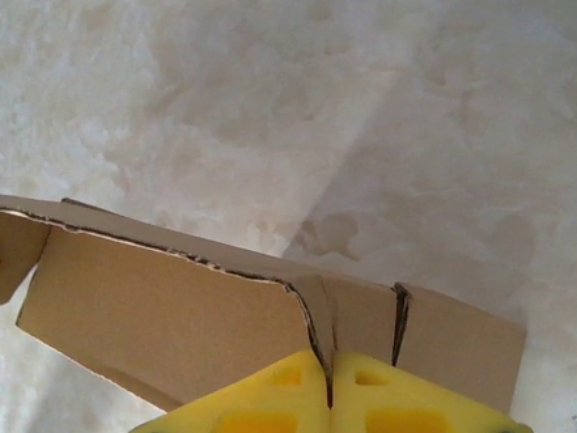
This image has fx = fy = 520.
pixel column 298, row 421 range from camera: 6.9cm
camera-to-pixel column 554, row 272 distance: 23.6cm
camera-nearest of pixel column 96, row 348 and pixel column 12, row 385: pixel column 96, row 348
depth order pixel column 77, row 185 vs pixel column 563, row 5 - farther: pixel column 77, row 185
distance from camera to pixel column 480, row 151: 26.1cm
